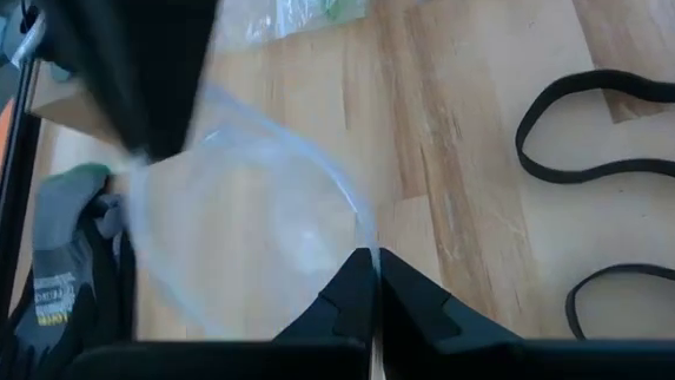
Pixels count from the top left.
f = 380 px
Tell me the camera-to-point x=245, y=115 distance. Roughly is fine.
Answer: 28cm.
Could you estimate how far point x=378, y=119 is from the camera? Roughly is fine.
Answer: 23cm.
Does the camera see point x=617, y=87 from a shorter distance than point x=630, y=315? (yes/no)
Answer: No.
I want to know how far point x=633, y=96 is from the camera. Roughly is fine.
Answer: 18cm.
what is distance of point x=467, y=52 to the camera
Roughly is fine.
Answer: 22cm.
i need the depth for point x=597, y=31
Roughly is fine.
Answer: 19cm.
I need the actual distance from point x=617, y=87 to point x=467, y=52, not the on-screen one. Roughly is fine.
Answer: 8cm.
